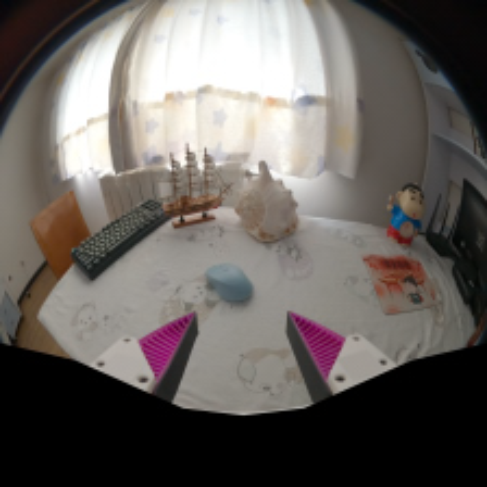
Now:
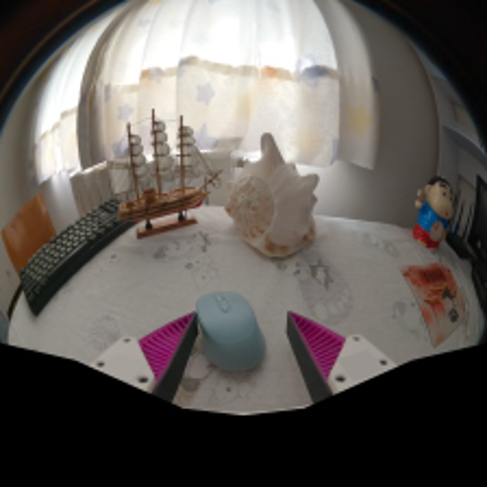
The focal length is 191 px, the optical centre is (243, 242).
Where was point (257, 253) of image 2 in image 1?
[254, 238]
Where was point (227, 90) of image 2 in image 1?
[237, 114]
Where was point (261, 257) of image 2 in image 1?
[257, 241]
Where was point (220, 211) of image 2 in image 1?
[231, 212]
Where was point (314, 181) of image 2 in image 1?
[288, 194]
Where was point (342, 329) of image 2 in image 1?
[302, 284]
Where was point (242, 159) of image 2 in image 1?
[249, 171]
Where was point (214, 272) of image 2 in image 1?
[226, 249]
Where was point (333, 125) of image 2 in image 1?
[319, 144]
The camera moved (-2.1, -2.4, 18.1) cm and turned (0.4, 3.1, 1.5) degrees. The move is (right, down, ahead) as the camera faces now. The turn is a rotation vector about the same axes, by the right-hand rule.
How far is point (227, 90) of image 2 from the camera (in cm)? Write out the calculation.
Same point in image 1: (237, 114)
Lens distortion: too large to triangulate
Estimated depth ≈ 46.0 cm
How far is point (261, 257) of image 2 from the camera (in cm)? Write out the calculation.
Same point in image 1: (257, 241)
Lens distortion: small
Corrected for the turn = (257, 241) rotated by (-0.4, -3.1, -1.5) degrees = (247, 242)
Shift in y = 242 - 257 = -15 px
Pixels from centre = 242 - 242 = 0 px
Depth = (focal length × move down - pixels from centre × move ahead) / shift = (191 × (-2.4) - 0 × 18.1) / (-15) = (-458.4 - 0) / (-15) = -458.4 / (-15) = 30.6 cm
